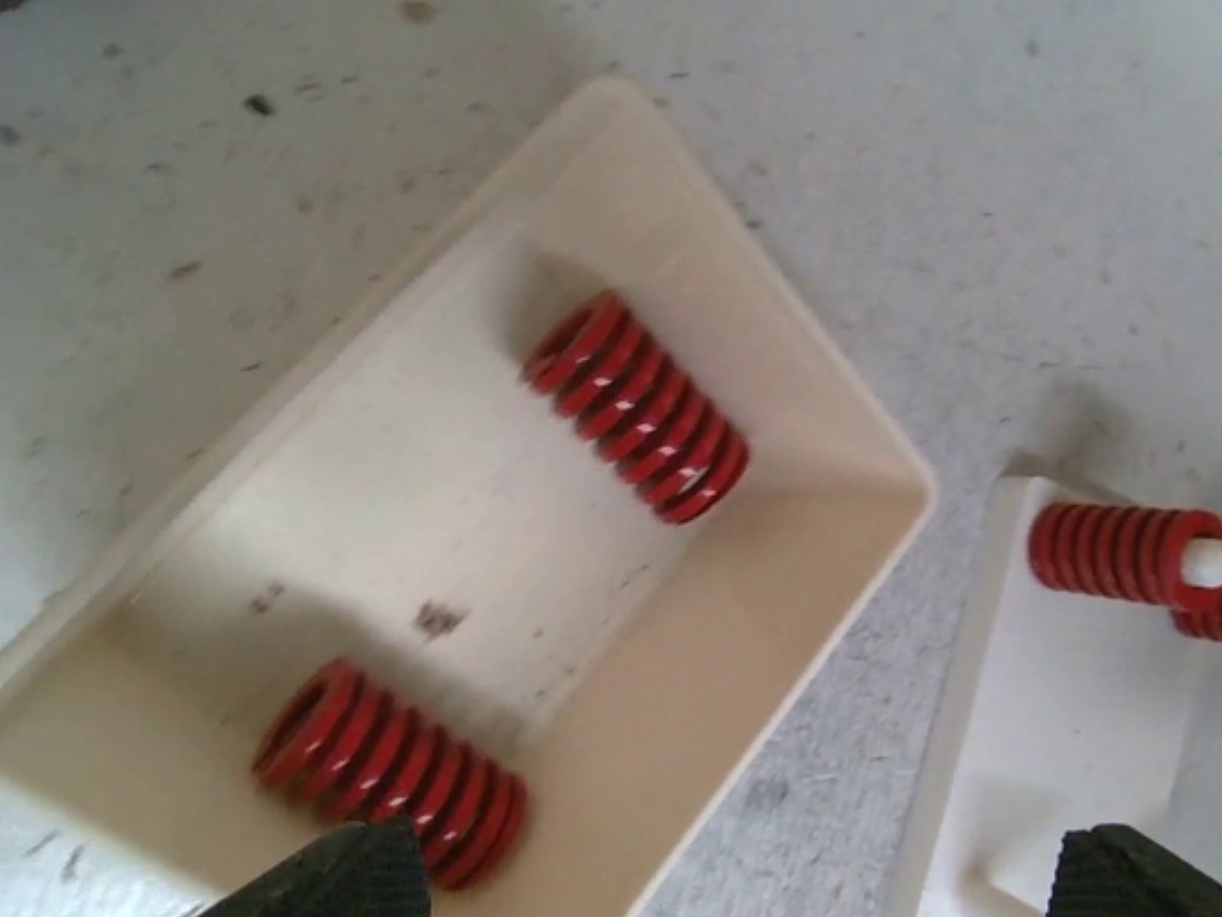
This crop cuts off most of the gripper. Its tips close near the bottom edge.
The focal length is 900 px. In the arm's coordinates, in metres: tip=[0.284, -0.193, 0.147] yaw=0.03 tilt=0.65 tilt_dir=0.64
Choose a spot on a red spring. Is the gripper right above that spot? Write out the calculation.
Red spring: at (351, 750)
Going straight down, the gripper lands at: (446, 658)
Gap right in the picture ~ -0.025 m
Gap up in the picture ~ -0.011 m
Picture right, in the arm's axes = (cos(yaw), sin(yaw)) = (cos(0.03), sin(0.03)) = (1.000, 0.030)
Picture up, in the arm's axes = (-sin(yaw), cos(yaw)) = (-0.030, 1.000)
Move = gap right * picture right + gap up * picture up = -0.025 * (1.000, 0.030) + (-0.011) * (-0.030, 1.000) = (-0.025, -0.012) m
New position = tip + move = (0.284, -0.193) + (-0.025, -0.012) = (0.259, -0.205) m
Length of the move = sqrt((-0.025)**2 + (-0.012)**2) = 0.028 m
Lined up (within 0.02 m)? 0.028 >= 0.02, so no
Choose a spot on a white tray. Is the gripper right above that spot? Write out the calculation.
White tray: at (627, 652)
Going straight down, the gripper lands at: (446, 658)
Gap right in the picture ~ 0.043 m
Gap up in the picture ~ -0.002 m
Picture right, in the arm's axes = (cos(yaw), sin(yaw)) = (cos(0.03), sin(0.03)) = (1.000, 0.030)
Picture up, in the arm's axes = (-sin(yaw), cos(yaw)) = (-0.030, 1.000)
Move = gap right * picture right + gap up * picture up = 0.043 * (1.000, 0.030) + (-0.002) * (-0.030, 1.000) = (0.043, -0.001) m
New position = tip + move = (0.284, -0.193) + (0.043, -0.001) = (0.327, -0.194) m
Length of the move = sqrt(0.043**2 + (-0.001)**2) = 0.043 m
Lined up (within 0.02 m)? 0.043 >= 0.02, so no
